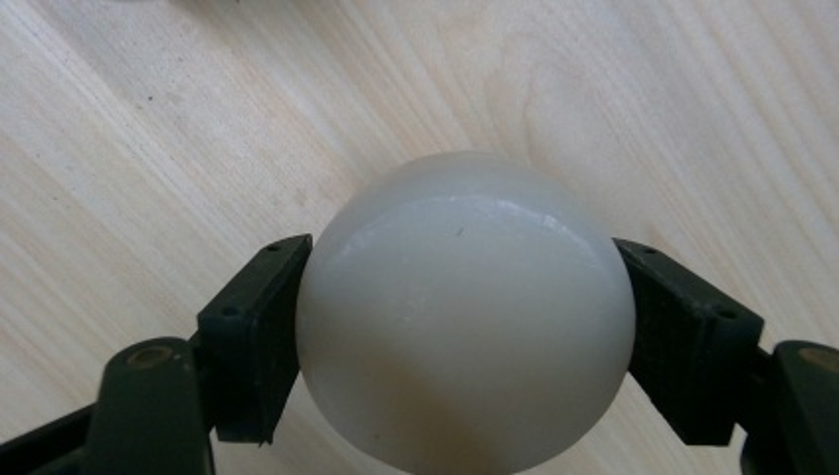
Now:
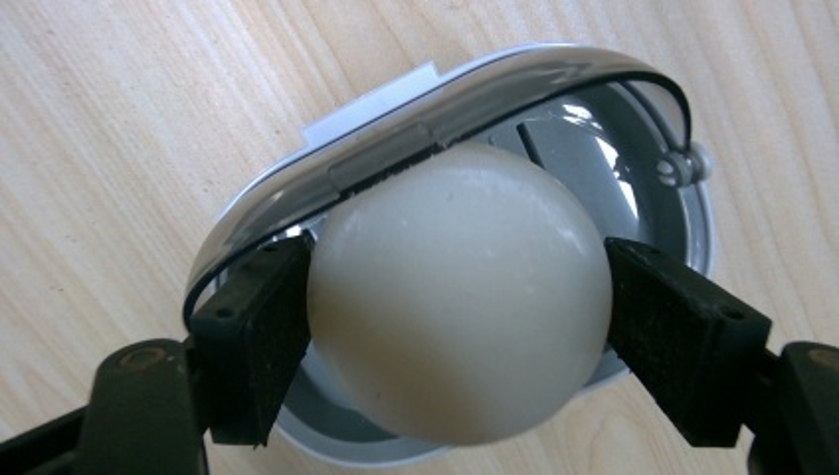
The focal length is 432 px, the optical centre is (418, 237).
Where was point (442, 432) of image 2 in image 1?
moved
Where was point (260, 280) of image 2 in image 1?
on the gripper
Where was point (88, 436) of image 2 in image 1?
on the gripper
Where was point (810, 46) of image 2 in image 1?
out of view
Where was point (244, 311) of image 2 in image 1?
on the gripper
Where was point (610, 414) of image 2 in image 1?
[537, 68]
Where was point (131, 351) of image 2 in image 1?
on the gripper
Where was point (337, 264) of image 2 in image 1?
moved
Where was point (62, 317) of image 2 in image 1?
out of view
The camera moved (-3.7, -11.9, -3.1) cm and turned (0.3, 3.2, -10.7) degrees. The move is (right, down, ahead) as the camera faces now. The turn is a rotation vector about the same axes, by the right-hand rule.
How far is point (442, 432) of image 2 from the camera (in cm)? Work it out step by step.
Same point in image 1: it moved, so can't triangulate
Depth by eye ~ 8.1 cm
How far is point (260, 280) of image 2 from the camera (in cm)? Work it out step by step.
Same point in image 1: it moves with the camera, so can't triangulate
Depth by eye ~ 7.7 cm
